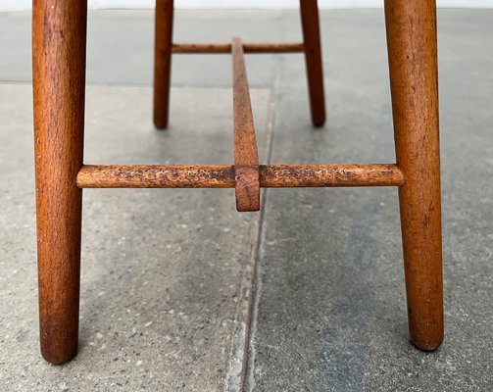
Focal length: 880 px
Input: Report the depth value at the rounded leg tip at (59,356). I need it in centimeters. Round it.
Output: 61 cm
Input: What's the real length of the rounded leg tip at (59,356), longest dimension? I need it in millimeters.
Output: 24 mm
